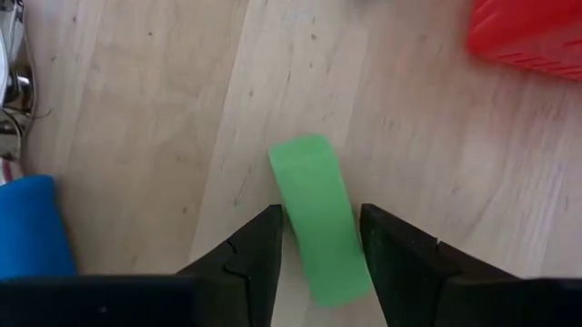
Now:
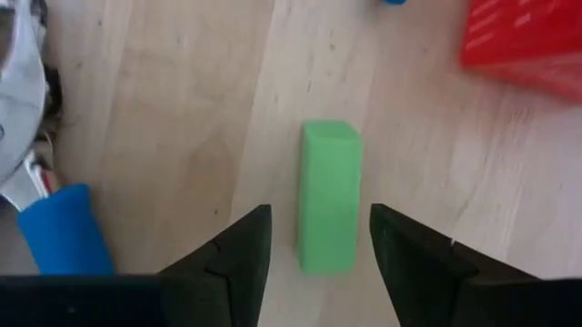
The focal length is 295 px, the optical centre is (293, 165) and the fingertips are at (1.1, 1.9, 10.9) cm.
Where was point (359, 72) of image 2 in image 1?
[346, 62]
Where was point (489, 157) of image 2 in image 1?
[509, 159]
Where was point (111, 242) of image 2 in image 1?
[75, 239]
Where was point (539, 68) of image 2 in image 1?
[555, 46]
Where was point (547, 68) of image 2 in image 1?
[565, 44]
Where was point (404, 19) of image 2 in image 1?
[397, 5]
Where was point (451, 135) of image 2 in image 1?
[458, 134]
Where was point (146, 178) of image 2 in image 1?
[113, 173]
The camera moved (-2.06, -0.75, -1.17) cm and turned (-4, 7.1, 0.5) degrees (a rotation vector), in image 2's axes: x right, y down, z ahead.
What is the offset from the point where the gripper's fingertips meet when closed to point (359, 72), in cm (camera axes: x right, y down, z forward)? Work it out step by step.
Same point in image 1: (346, 62)
Lens distortion: small
Corrected for the turn = (346, 62) rotated by (4, -7.1, -0.5) degrees = (309, 40)
Shift in x = 309 - 359 = -50 px
Pixels from centre = 309 - 293 = 16 px
Depth = (focal length * move right - pixels from centre * move ahead) / shift = (295 * (-2.06) - 16 * (-1.17)) / (-50) = (-607.7 - (-18.72)) / (-50) = -588.98 / (-50) = 11.8 cm
Right of the camera = (x - centre x) * depth / focal length = (359 - 293) * 11.8 / 295 = 2.6 cm
Down from the camera = (y - centre y) * depth / focal length = (72 - 165) * 11.8 / 295 = -3.7 cm
From the fingertips = (right, down, depth) - fingertips = (2.6, -3.7, 11.8) - (1.1, 1.9, 10.9) = (1.5, -5.6, 0.9) cm
Between the fingers? no
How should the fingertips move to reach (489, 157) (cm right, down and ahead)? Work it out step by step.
Same point in image 1: (509, 159)
Lens distortion: small
Corrected for the turn = (509, 159) rotated by (4, -7.1, -0.5) degrees = (458, 138)
Shift in x = 458 - 489 = -31 px
Pixels from centre = 458 - 293 = 165 px
Depth = (focal length * move right - pixels from centre * move ahead) / shift = (295 * (-2.06) - 165 * (-1.17)) / (-31) = (-607.7 - (-193.05)) / (-31) = -414.65 / (-31) = 13.4 cm
Right of the camera = (x - centre x) * depth / focal length = (489 - 293) * 13.4 / 295 = 8.9 cm
Down from the camera = (y - centre y) * depth / focal length = (157 - 165) * 13.4 / 295 = -0.4 cm
From the fingertips = (right, down, depth) - fingertips = (8.9, -0.4, 13.4) - (1.1, 1.9, 10.9) = (7.8, -2.3, 2.5) cm
Between the fingers? no
